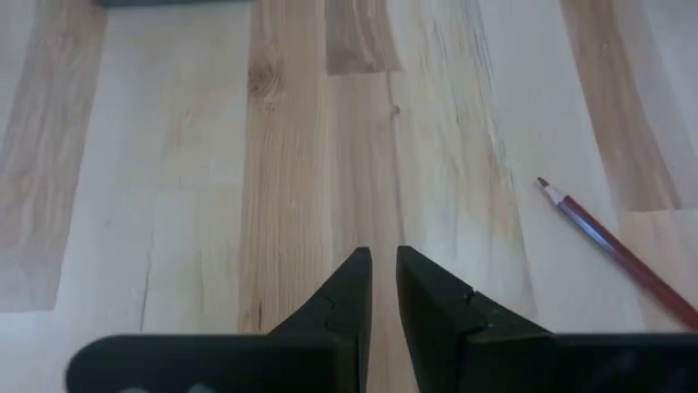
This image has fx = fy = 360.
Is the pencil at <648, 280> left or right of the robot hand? right
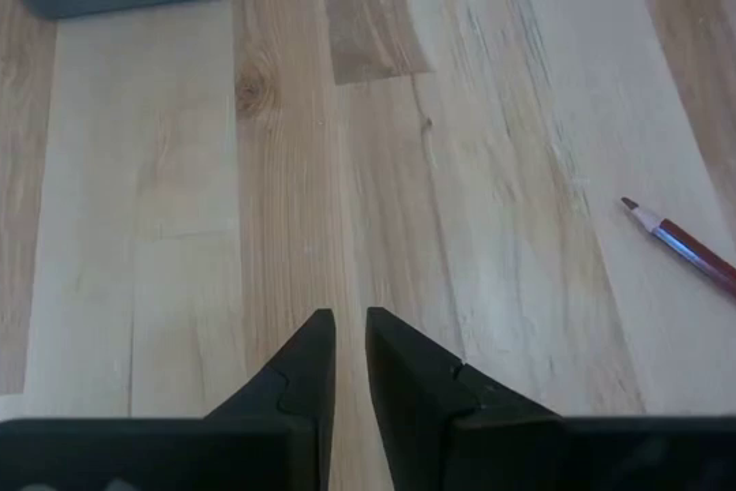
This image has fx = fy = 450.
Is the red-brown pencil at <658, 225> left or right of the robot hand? right
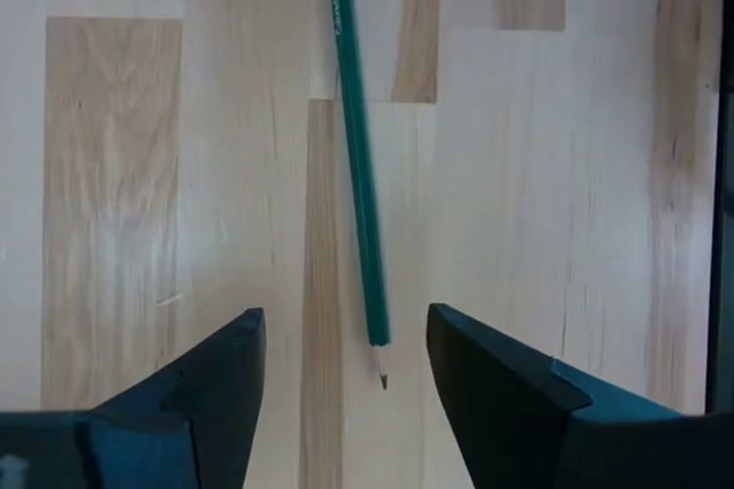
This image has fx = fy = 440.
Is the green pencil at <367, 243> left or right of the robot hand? right
